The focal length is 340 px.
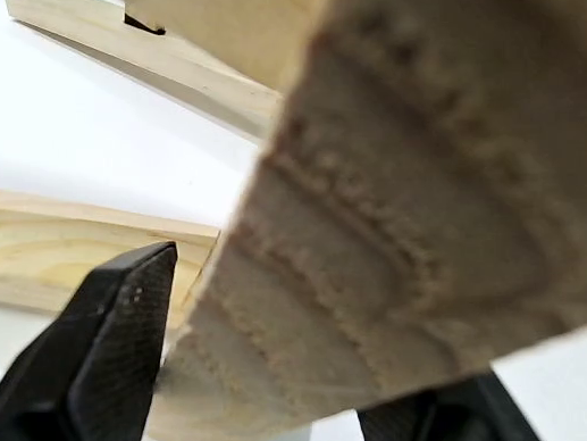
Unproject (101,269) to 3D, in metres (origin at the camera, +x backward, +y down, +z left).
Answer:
(-0.063, 0.009, 0.037)

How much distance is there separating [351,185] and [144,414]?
0.060 metres

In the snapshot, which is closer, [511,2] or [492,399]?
[511,2]

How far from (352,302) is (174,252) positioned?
46 mm

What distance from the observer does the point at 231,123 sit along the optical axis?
22.7cm

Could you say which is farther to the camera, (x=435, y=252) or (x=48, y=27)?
(x=48, y=27)

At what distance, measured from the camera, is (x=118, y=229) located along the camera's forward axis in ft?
0.386

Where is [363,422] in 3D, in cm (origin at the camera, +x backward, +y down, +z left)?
(-6.9, 4.1, -1.4)

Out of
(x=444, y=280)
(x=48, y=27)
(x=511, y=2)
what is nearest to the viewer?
(x=511, y=2)

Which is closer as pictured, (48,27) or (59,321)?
(59,321)

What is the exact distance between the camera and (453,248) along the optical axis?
0.044 metres

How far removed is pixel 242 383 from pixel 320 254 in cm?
3.2

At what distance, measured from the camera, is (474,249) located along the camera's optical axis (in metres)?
0.042

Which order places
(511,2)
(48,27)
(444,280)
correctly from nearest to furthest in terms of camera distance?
(511,2) → (444,280) → (48,27)

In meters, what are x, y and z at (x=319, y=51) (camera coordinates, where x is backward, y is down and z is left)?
(-0.032, -0.015, -0.002)

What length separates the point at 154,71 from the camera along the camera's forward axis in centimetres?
23.9

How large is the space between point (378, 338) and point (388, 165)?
33mm

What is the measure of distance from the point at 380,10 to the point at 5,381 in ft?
0.220

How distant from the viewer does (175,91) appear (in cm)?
23.2

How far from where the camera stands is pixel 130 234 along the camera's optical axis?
0.386 ft

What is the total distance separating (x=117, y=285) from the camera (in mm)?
59

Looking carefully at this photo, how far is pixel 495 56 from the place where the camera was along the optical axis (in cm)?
3.3
